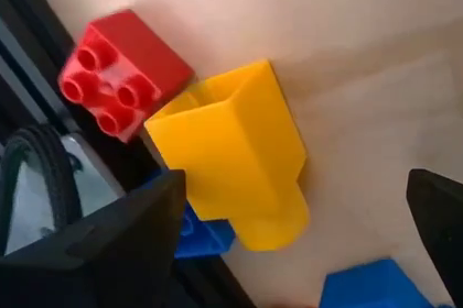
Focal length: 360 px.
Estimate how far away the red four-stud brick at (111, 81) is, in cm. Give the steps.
Actual size ≈ 3.3 cm
Endpoints: (86, 108), (156, 35)
Size in the image = sqrt((156 - 86)^2 + (108 - 35)^2) = 101 px
Depth = focal length * actual size / size in the image = 360 * 3.3 / 101 = 11.8 cm
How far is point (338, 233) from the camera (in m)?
0.139
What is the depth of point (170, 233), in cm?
9.6
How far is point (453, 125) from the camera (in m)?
0.102
